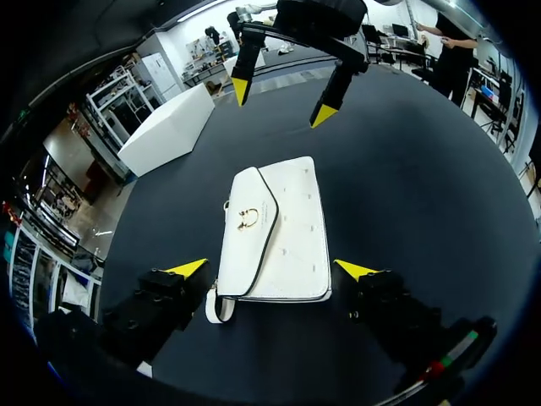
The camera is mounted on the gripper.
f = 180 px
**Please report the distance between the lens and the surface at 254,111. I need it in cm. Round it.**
approx. 58cm

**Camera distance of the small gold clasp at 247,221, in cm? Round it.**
approx. 24cm

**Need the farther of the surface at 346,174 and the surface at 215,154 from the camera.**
the surface at 215,154

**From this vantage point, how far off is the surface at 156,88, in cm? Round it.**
approx. 306cm

